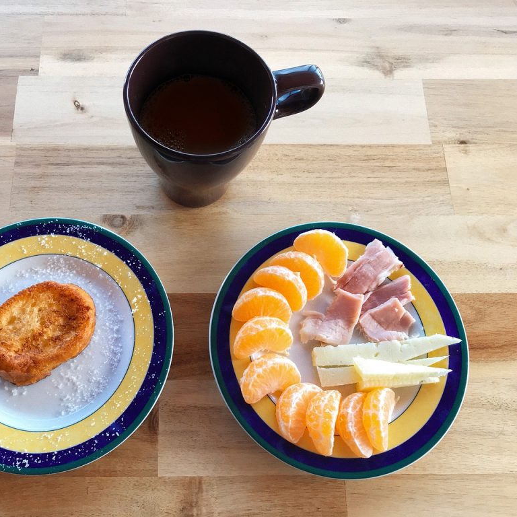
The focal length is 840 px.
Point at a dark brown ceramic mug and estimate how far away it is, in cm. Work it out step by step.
Location: (225, 66)
Edges: (142, 153), (313, 64)
Size in the image = √((313 − 142)² + (153 − 64)²) = 193 px
True size ≈ 13.3 cm
Distance from the camera = focal length × true size ÷ size in the image = 840 × 13.3 ÷ 193 = 57.9 cm
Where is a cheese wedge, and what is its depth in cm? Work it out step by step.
Location: (378, 350)
Edges: (312, 358), (460, 340)
Size in the image = √((460 − 312)² + (358 − 340)²) = 149 px
True size ≈ 10.4 cm
Distance from the camera = focal length × true size ÷ size in the image = 840 × 10.4 ÷ 149 = 58.6 cm
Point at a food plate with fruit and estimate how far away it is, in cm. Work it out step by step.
Location: (339, 351)
Edges: (240, 260), (437, 441)
Size in the image = √((437 − 240)² + (441 − 260)²) = 268 px
True size ≈ 18.7 cm
Distance from the camera = focal length × true size ÷ size in the image = 840 × 18.7 ÷ 268 = 58.6 cm
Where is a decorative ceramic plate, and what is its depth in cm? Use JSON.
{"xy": [70, 388], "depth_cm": 59.1}
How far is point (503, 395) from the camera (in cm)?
62.1
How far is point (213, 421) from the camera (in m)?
0.605
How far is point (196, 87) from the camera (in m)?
0.614
